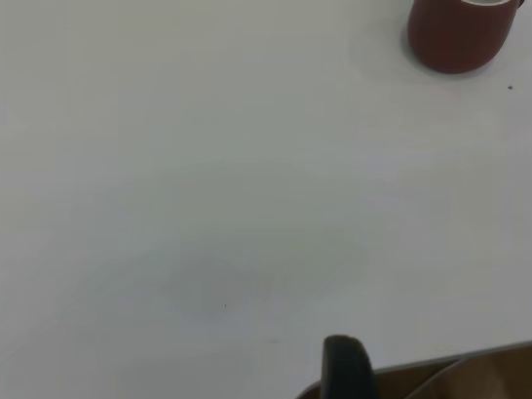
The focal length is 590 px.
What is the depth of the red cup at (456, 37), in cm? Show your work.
Real size ≈ 8.9 cm
Opposite edges: (407, 37), (506, 37)
Size in the image = 506 - 407 = 99 px
Depth = focal length × real size / size in the image = 590 × 8.9 / 99 = 53.0 cm
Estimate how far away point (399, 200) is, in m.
0.526
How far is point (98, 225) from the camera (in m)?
0.514
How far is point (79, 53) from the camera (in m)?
0.601
